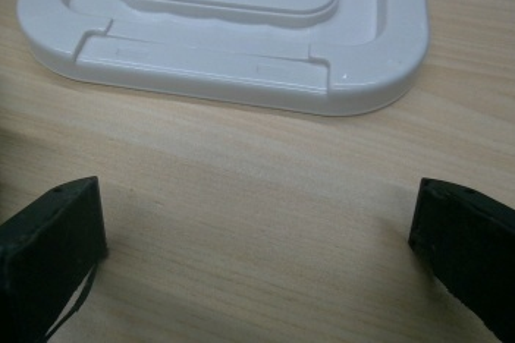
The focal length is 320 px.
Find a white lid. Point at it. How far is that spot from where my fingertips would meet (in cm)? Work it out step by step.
Where the fingertips would meet: at (253, 185), depth ≈ 11.2 cm
White lid: at (316, 52), depth ≈ 11.6 cm
Forward = object depth - fingertip depth = 11.6 - 11.2 = 0.4 cm
Right of the fingertips ≈ 2.3 cm
Down from the fingertips ≈ -4.8 cm
Straight-line distance = √(forward² + right² + down²) = √(0.4² + 2.3² + (-4.8)²) = 5.3 cm
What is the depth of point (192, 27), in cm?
13.2
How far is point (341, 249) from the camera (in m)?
0.096
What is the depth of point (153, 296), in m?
0.090
